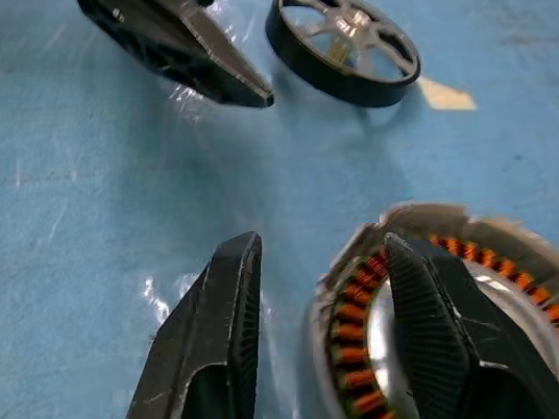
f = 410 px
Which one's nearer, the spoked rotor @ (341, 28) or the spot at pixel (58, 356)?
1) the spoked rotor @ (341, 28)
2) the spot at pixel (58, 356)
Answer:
2
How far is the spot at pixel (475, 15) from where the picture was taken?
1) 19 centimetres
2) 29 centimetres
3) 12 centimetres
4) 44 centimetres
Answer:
2
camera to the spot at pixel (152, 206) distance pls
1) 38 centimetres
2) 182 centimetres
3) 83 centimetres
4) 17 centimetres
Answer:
4
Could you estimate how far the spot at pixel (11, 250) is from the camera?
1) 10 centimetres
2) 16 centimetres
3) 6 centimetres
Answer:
2
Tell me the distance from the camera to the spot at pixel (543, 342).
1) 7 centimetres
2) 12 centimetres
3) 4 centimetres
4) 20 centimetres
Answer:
2
